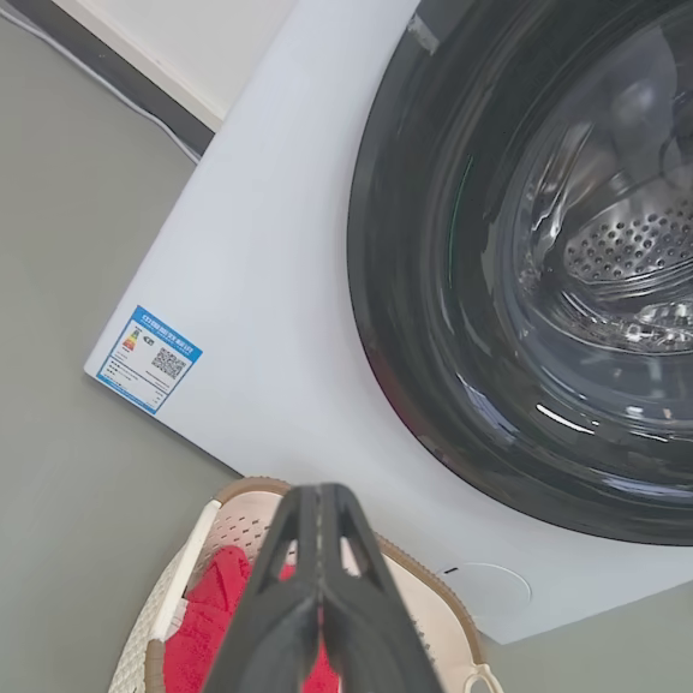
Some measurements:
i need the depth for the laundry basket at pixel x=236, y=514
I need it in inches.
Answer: 20.2 inches.
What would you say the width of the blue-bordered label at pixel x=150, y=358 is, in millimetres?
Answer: About 70 millimetres, judging by the image.
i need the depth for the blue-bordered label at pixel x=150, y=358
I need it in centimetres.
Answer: 56.4 centimetres or so.
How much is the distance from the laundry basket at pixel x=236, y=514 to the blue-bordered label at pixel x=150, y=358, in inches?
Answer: About 6.9 inches, straight-line.
